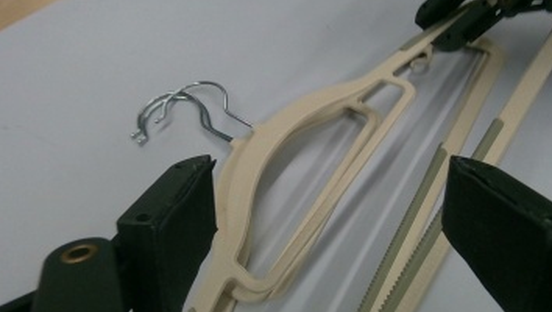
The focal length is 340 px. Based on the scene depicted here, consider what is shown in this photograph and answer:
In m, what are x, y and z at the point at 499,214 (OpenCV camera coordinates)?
(0.051, 0.013, 0.074)

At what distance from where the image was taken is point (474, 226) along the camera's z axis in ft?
0.272

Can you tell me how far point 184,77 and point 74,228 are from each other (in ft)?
0.440

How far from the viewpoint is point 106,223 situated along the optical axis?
0.211m

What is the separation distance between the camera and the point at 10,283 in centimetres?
19.4

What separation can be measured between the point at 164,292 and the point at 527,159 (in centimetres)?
26.0

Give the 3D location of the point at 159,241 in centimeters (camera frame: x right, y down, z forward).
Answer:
(-2.3, 1.7, 6.8)

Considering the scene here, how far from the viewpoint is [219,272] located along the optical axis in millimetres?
193

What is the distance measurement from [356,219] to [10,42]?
1.036 feet

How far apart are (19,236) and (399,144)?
0.821 feet

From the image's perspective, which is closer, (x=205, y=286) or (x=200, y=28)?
(x=205, y=286)

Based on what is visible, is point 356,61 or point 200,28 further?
point 200,28

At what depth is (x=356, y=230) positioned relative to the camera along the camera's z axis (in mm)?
207

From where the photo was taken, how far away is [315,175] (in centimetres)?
22.7

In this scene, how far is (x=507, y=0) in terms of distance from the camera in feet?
0.659

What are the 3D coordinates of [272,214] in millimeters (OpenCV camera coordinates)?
(-2, 37, 213)

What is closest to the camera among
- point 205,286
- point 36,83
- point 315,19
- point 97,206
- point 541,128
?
point 205,286

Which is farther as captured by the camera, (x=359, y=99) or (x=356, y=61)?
(x=356, y=61)

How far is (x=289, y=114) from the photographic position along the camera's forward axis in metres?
0.234

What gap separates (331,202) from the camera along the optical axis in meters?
0.217

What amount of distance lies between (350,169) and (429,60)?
126mm

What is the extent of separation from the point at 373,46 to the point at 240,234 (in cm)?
20.0

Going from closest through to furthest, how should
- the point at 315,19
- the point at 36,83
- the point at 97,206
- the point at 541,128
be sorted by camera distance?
the point at 97,206, the point at 541,128, the point at 36,83, the point at 315,19
